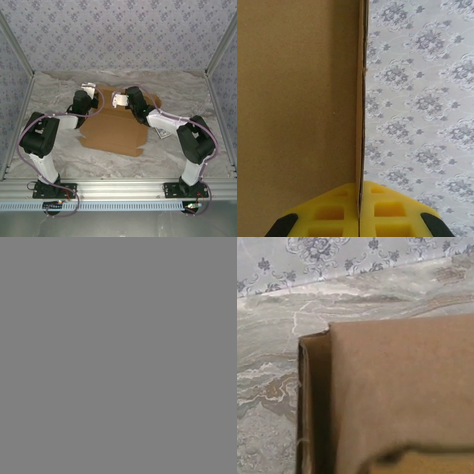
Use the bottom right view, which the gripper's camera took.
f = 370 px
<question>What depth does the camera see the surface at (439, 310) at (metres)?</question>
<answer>about 0.33 m</answer>
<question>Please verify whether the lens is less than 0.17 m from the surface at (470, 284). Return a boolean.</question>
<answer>false</answer>
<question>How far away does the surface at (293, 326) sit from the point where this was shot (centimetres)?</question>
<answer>about 32 cm</answer>
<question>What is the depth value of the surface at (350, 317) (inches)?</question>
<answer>about 13 in</answer>
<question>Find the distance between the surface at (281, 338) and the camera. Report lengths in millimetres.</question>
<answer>about 306 mm</answer>
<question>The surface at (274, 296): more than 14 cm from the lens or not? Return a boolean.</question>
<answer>true</answer>
